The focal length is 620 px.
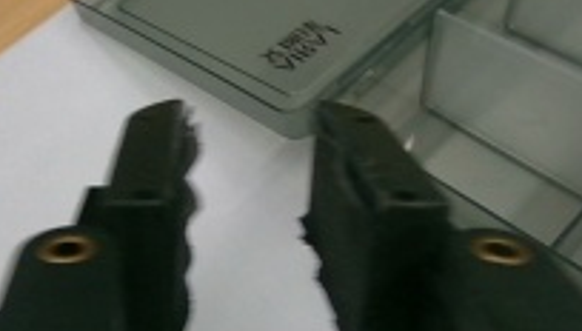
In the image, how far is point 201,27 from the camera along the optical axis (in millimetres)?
246

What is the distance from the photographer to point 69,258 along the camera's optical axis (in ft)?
0.25

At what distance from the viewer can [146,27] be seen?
251 mm

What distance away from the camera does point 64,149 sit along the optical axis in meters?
0.22

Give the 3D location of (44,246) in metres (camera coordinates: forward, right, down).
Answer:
(0.077, -0.032, 0.011)

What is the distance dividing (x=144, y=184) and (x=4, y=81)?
0.596ft

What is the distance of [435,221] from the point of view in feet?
0.25

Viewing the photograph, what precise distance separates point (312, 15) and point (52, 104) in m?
0.11

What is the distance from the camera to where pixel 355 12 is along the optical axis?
246 mm

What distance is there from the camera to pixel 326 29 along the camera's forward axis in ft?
0.79

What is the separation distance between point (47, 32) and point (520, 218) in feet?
0.64

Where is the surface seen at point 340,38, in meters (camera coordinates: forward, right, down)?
(0.236, 0.018, -0.047)

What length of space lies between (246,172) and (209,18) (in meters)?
0.08

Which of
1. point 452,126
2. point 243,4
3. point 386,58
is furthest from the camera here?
point 243,4

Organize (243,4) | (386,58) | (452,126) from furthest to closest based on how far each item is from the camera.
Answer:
(243,4), (452,126), (386,58)

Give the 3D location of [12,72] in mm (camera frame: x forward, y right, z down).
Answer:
(242, -114, -38)

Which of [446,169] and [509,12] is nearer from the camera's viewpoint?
[446,169]

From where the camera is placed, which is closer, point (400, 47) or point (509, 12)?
point (400, 47)

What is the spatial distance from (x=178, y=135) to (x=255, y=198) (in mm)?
98

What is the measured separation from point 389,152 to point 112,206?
1.57 inches

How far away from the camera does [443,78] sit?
0.20 metres

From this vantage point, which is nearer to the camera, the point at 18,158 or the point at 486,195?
the point at 486,195

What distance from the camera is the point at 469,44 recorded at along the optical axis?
183mm
